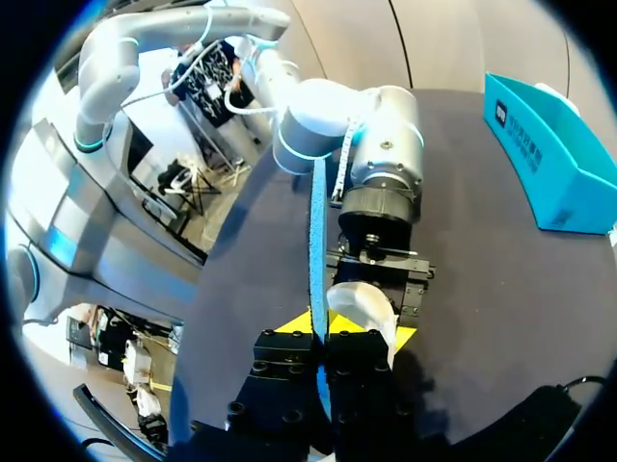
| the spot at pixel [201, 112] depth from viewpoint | 104.5 cm |
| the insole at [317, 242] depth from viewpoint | 9.3 cm |
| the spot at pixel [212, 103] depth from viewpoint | 100.7 cm |
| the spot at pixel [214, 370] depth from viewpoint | 25.6 cm |
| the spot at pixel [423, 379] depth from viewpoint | 17.1 cm |
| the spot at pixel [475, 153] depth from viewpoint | 30.4 cm |
